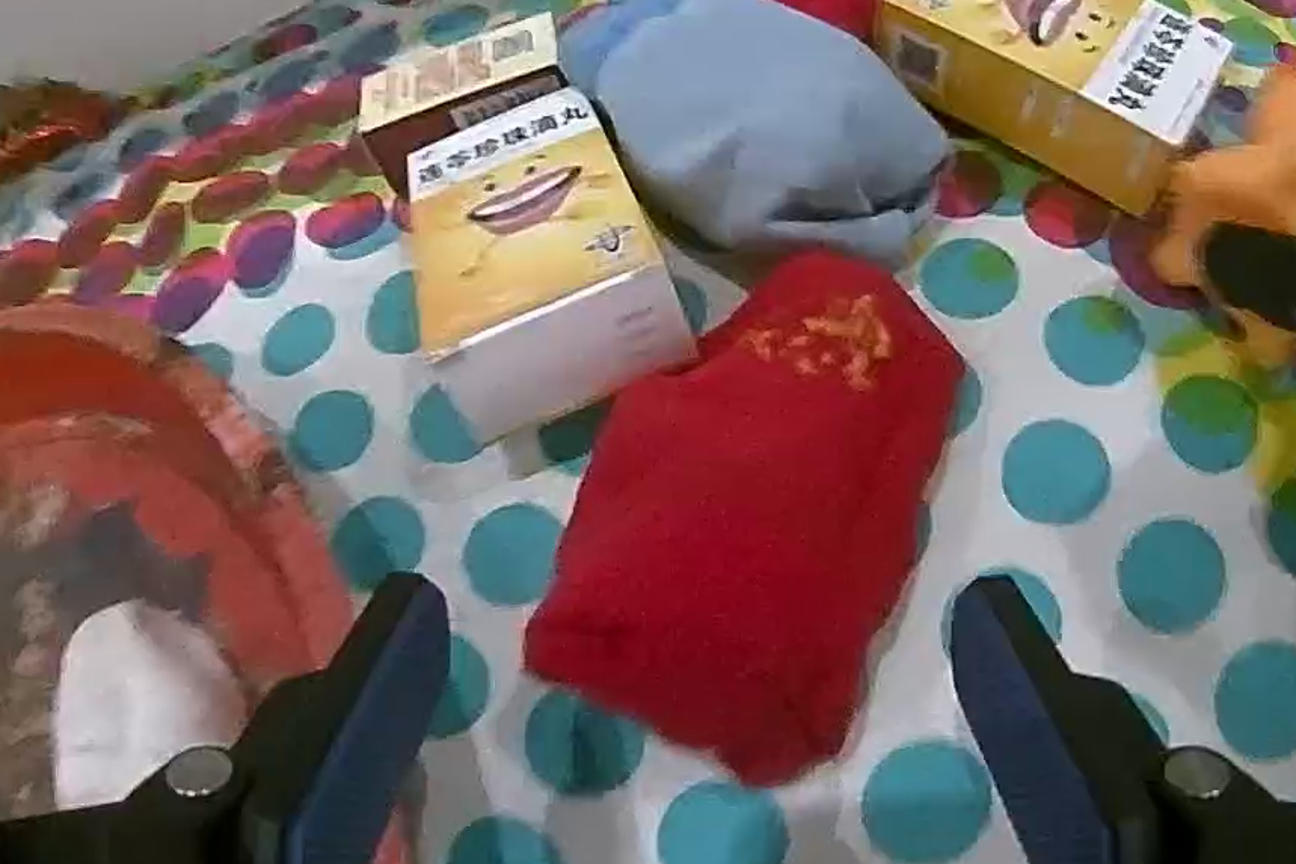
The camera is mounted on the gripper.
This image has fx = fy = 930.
Carrying the worn red round tray seen at x=46, y=468 to the red sock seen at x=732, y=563 means a horizontal move to the right in the frame.
Compared with the worn red round tray seen at x=46, y=468, the red sock is, in distance from the camera, closer.
